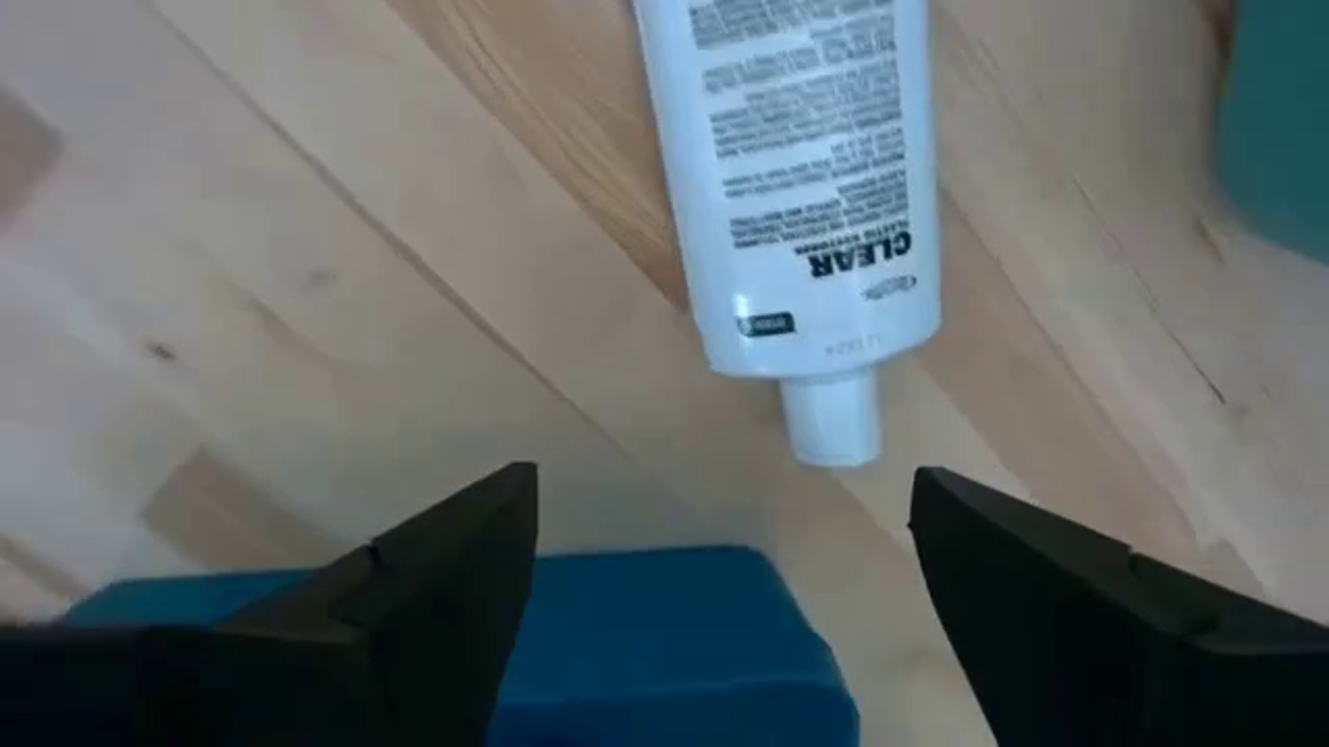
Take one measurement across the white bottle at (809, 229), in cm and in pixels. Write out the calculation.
Physical size ≈ 6.8 cm
Edge pixels: (678, 238), (939, 221)
Size in pixels = √((939 − 678)² + (238 − 221)²) = 262 px
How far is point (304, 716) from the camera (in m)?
0.049
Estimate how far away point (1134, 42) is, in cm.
18.2
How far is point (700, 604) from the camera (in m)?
0.199
